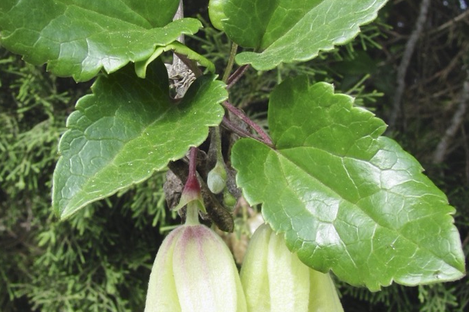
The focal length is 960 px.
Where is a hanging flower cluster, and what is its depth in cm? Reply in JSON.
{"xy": [237, 308], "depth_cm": 23.1}
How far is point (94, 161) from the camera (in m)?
0.217
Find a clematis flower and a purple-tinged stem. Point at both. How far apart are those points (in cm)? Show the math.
Clematis flower: at (195, 308), depth ≈ 22.8 cm
Purple-tinged stem: at (249, 123), depth ≈ 23.7 cm
Offset in the image plane ≈ 4.7 cm
Depth offset = 23.7 - 22.8 = 0.9 cm
Straight-line distance = √(offset in the image plane² + depth offset²) = √(4.7² + 0.9²) = 4.8 cm
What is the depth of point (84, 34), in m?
0.223
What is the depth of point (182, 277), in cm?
23.2
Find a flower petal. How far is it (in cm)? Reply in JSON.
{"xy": [207, 301], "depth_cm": 22.8}
